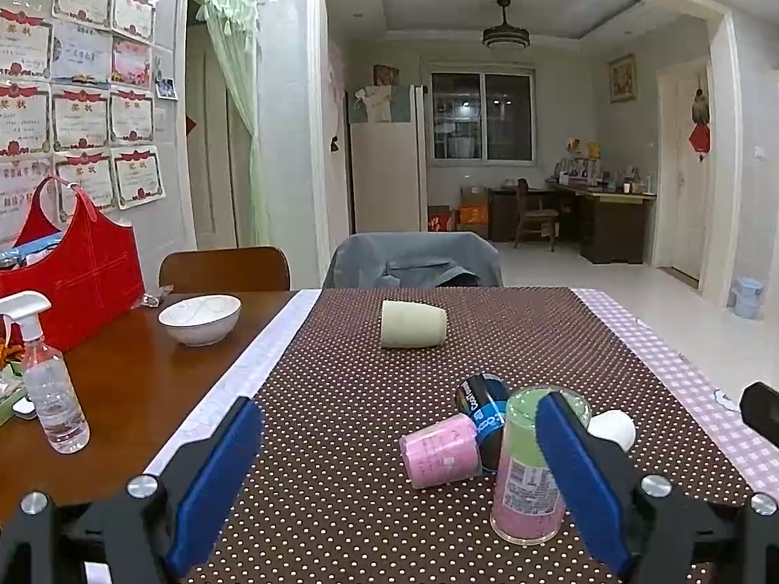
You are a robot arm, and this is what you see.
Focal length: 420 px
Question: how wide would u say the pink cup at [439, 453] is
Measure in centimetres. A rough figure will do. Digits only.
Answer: 7

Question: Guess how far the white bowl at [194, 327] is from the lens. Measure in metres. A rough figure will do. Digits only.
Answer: 0.68

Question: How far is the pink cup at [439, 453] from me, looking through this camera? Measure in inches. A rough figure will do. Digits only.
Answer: 14

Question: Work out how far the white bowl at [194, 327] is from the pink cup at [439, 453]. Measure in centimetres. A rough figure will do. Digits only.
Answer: 51

